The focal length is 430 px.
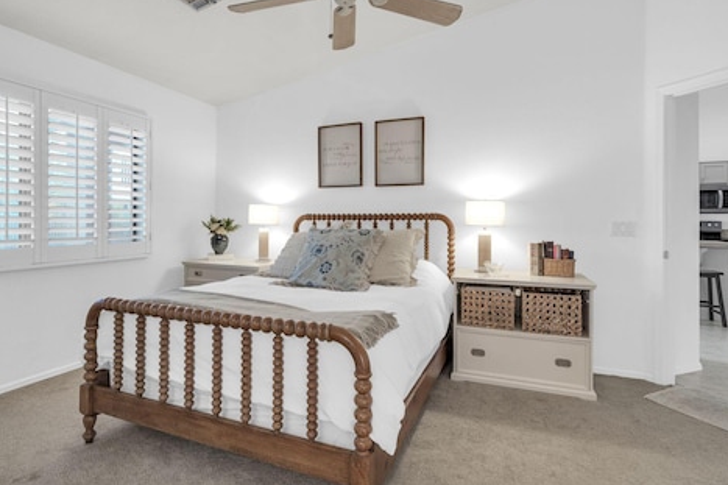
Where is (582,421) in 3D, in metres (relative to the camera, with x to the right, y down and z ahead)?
(1.30, 1.07, 2.66)

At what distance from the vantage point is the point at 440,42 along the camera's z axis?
381 centimetres

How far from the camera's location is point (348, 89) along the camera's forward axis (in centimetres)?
416

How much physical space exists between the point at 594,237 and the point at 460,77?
1.76m

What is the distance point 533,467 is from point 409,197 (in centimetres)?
240

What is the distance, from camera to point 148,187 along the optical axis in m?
3.90

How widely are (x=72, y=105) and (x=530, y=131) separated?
3680mm

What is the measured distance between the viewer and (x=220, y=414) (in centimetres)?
200

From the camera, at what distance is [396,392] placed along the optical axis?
1848mm

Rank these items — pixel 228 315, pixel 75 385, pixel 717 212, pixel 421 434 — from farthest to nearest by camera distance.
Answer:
1. pixel 717 212
2. pixel 75 385
3. pixel 421 434
4. pixel 228 315

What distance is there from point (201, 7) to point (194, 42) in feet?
1.62

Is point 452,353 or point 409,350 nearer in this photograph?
point 409,350

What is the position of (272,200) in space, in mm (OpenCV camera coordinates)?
(-999, -463, 4529)

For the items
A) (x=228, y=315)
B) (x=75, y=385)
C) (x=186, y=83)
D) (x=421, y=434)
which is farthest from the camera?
(x=186, y=83)

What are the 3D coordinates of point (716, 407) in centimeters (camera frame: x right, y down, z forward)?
(223, 104, 285)

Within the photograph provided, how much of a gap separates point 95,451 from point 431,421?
1832 mm

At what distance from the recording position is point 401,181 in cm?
398

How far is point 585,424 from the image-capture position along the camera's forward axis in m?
2.62

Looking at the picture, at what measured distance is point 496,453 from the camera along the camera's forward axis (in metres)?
2.29

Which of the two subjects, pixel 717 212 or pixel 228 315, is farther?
pixel 717 212

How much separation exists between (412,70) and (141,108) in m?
2.54

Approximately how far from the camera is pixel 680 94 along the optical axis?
306 centimetres
